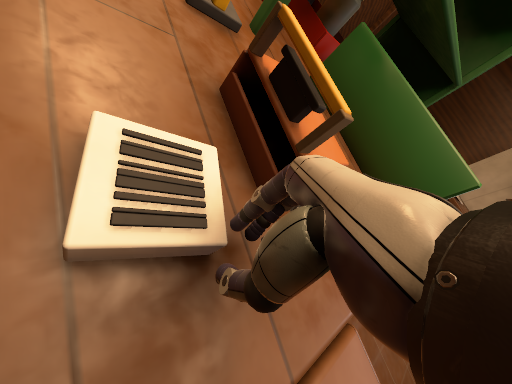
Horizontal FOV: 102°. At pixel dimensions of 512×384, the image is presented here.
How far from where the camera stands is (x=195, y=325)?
15.8 centimetres

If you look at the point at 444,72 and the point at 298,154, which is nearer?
the point at 298,154

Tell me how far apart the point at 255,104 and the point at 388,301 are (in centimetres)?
34.7

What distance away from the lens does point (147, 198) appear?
0.140 metres

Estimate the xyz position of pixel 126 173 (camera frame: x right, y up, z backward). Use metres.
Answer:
(-0.087, 0.012, -0.139)

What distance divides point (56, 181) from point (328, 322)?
0.293m

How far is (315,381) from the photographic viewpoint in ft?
0.658

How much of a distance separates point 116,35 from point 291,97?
0.213m

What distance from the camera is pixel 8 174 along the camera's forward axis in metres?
0.131

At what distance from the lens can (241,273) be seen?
11.9cm

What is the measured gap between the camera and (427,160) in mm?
452

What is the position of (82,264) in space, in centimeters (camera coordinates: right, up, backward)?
(-11.2, -4.7, -13.4)

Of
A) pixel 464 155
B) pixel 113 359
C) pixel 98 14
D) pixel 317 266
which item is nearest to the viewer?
pixel 317 266

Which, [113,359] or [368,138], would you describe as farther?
[368,138]

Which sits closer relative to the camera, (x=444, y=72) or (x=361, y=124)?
(x=361, y=124)

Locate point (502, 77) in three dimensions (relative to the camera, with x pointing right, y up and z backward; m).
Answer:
(2.704, 1.256, -2.272)

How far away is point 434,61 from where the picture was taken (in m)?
1.322

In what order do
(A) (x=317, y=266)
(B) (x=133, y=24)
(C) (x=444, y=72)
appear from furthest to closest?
(C) (x=444, y=72) > (B) (x=133, y=24) > (A) (x=317, y=266)

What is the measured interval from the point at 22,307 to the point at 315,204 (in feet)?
0.537

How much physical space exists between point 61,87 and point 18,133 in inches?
2.25

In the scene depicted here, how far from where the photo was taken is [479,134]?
2.421m

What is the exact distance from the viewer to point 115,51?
22.7 centimetres

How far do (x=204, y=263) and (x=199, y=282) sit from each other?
0.016 m
